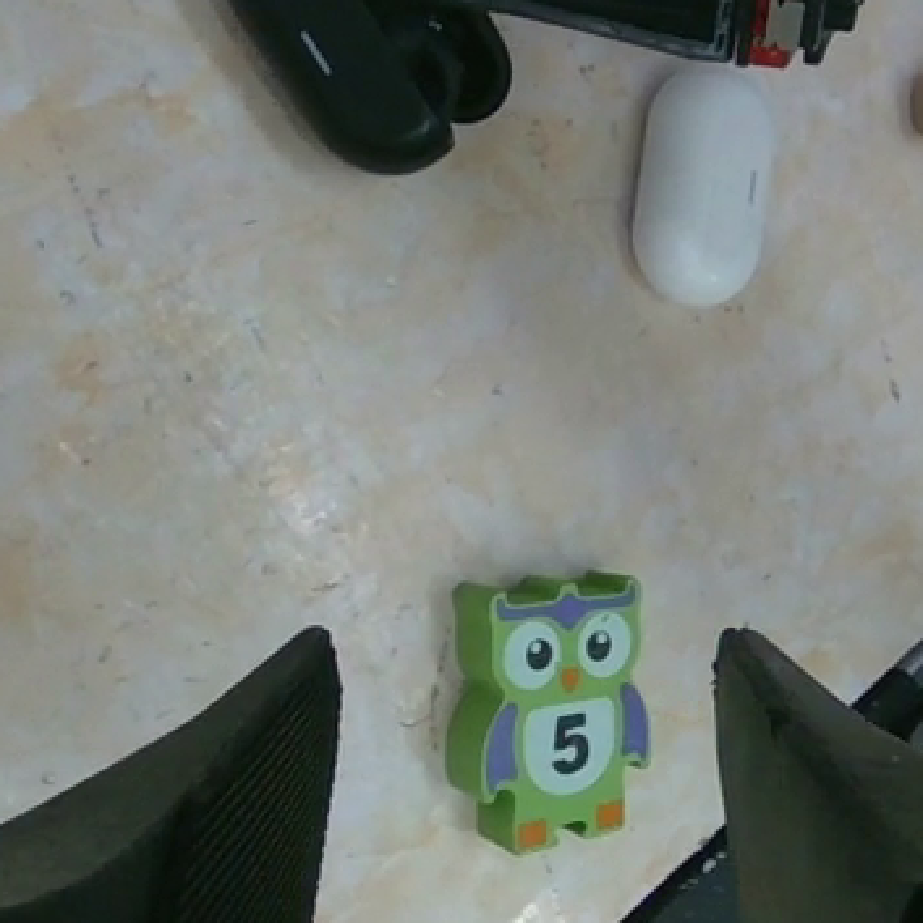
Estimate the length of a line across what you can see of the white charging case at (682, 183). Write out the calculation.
Actual size ≈ 3.8 cm
Opposite edges: (636, 177), (768, 195)
Size in the image = √((768 − 636)² + (195 − 177)²) = 133 px
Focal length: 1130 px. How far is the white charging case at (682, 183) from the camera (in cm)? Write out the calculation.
Distance from the camera = focal length × actual size / size in the image = 1130 × 3.8 / 133 = 32.3 cm
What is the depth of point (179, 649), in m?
0.260
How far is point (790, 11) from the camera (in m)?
0.211
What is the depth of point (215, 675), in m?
0.265
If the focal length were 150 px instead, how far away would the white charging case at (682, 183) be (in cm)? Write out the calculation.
Distance from the camera = focal length × actual size / size in the image = 150 × 3.8 / 133 = 4.3 cm
